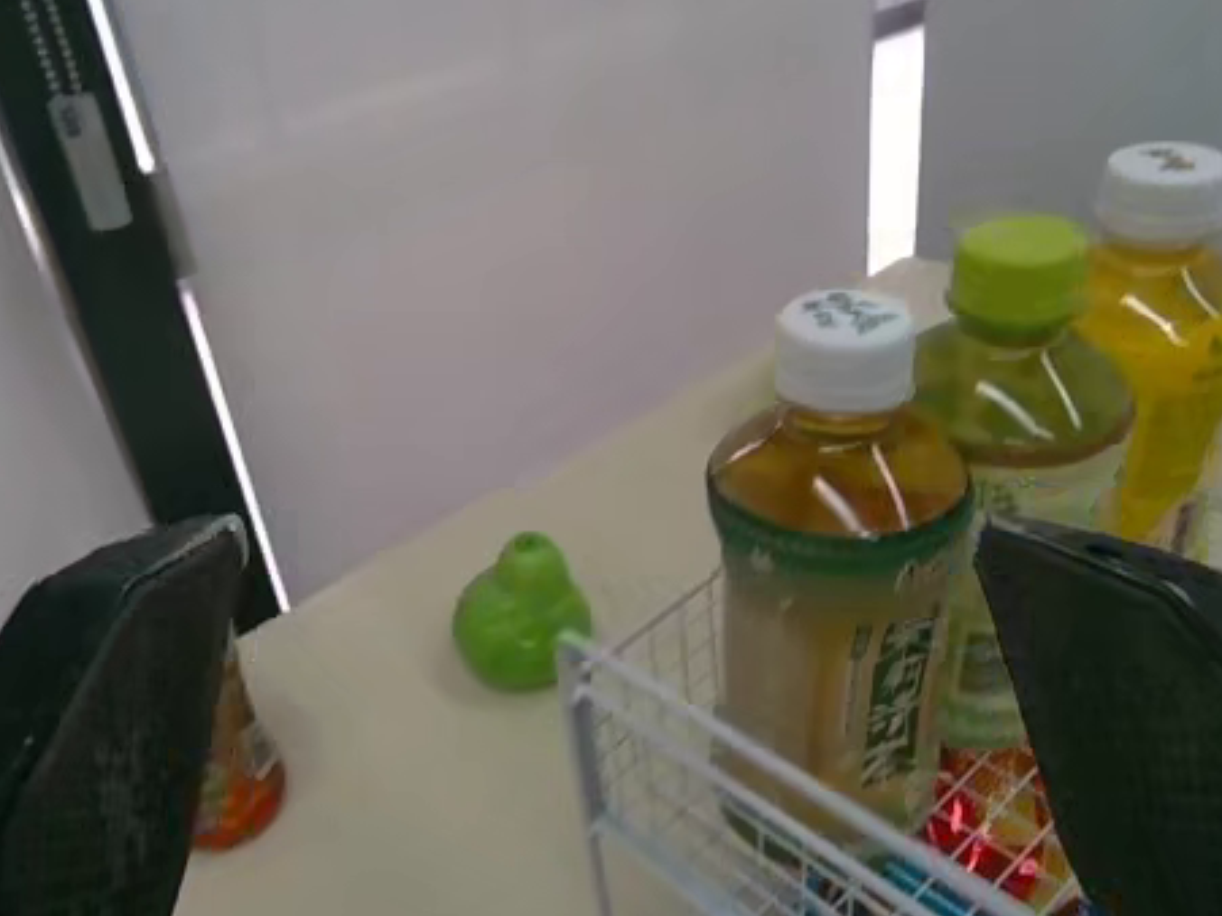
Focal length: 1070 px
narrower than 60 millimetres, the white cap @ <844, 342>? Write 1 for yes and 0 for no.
1
